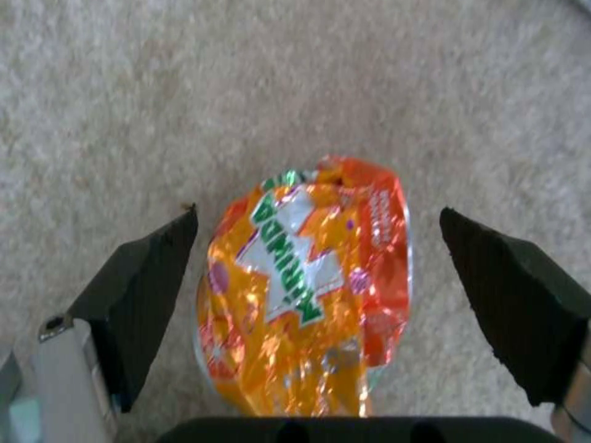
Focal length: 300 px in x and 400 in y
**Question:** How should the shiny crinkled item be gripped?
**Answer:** Gently, to avoid crushing it.

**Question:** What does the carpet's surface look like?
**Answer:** It has a speckled, short-pile texture in beige and grey.

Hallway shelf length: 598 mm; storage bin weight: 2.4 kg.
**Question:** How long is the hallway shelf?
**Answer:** 598 mm

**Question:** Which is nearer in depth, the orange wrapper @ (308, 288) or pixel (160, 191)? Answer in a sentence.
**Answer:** I'd say the orange wrapper @ (308, 288).

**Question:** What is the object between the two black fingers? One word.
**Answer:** Wrapper

